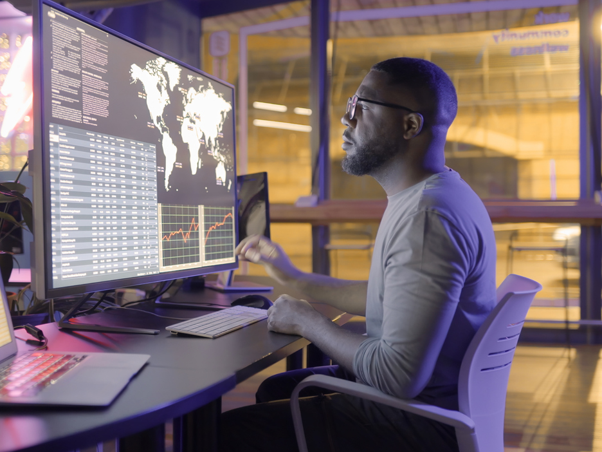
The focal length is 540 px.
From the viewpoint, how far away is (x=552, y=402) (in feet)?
9.34

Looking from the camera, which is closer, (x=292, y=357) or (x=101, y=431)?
(x=101, y=431)

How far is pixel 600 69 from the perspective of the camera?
4.27 m

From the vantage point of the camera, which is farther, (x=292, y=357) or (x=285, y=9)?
(x=285, y=9)

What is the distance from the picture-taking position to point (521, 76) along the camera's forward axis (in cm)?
487

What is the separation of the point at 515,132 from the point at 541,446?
11.0 feet

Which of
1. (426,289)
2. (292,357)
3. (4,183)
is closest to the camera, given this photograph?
(426,289)

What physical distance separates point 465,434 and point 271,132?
4.70 m

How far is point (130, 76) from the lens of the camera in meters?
1.18

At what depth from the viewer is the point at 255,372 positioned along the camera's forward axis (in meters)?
0.89

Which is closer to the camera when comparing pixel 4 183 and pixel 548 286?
pixel 4 183

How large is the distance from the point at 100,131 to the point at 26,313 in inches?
21.6

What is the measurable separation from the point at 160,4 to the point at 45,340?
14.1ft

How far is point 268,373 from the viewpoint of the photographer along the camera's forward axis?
134 inches

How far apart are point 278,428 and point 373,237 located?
12.6ft

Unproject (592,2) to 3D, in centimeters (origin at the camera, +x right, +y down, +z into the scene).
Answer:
(229, -176, 426)

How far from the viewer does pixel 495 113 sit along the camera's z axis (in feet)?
16.5

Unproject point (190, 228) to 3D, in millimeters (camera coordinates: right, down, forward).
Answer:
(-290, 6, 1401)

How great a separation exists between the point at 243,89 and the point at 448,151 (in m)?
2.08

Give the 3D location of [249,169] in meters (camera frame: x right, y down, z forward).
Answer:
(-0.52, -0.56, 5.35)

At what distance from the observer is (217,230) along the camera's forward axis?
154cm

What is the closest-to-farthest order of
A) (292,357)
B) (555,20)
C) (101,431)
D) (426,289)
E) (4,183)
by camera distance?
(101,431), (426,289), (4,183), (292,357), (555,20)

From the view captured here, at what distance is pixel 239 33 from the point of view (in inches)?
209
